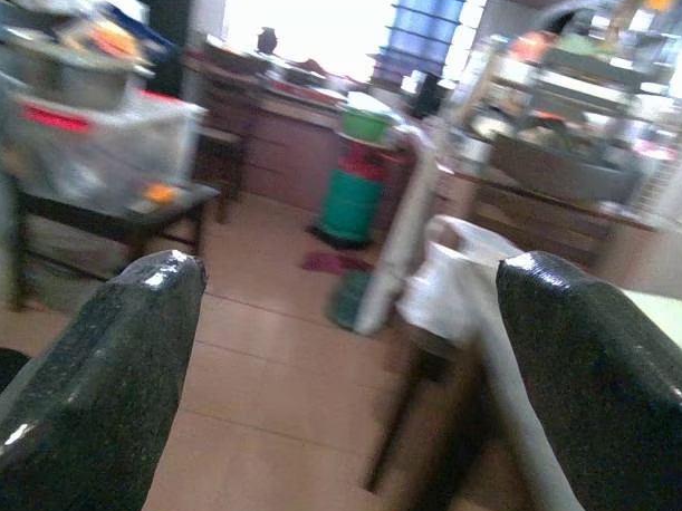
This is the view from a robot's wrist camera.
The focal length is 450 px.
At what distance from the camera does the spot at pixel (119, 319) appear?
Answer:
7 centimeters
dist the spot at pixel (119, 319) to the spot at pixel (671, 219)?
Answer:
149 centimeters
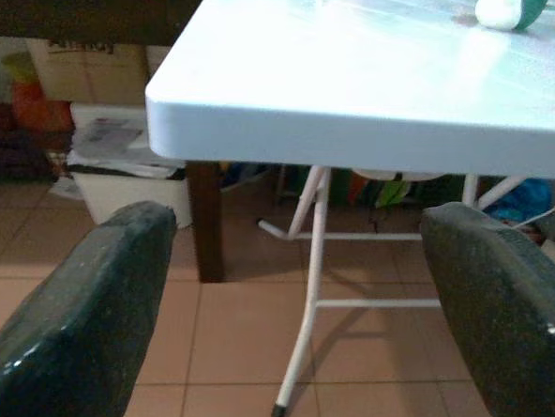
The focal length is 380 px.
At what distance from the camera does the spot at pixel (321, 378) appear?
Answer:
86 centimeters
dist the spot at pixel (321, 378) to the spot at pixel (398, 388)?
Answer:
18 centimeters
